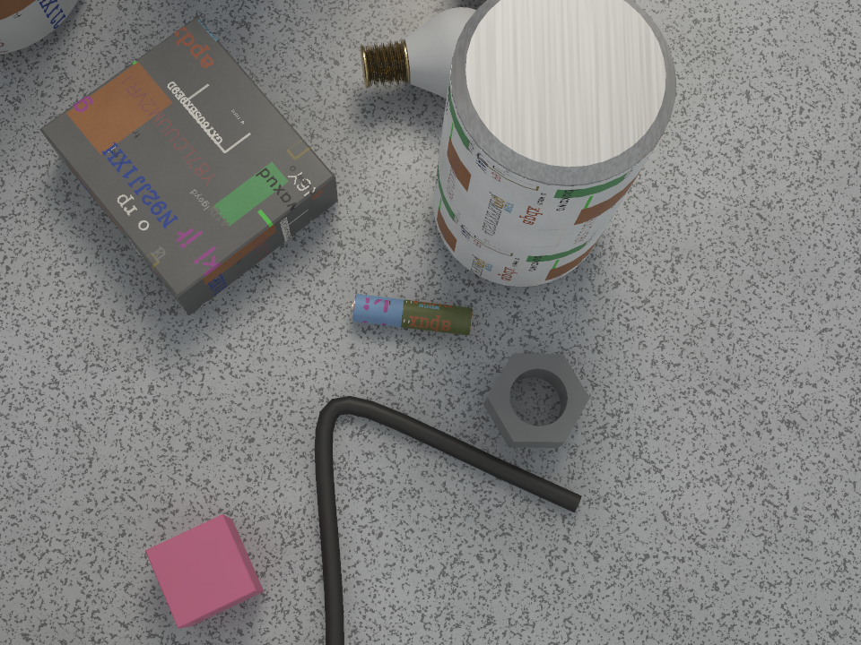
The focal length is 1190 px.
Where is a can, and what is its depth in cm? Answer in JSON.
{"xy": [546, 132], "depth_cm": 33.8}
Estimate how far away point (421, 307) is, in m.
0.44
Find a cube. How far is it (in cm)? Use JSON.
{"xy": [204, 571], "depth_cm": 39.8}
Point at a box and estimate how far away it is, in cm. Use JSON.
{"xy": [193, 164], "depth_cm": 42.9}
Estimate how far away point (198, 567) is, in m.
0.40
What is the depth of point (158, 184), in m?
0.43
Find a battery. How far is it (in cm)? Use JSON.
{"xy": [412, 314], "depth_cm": 43.9}
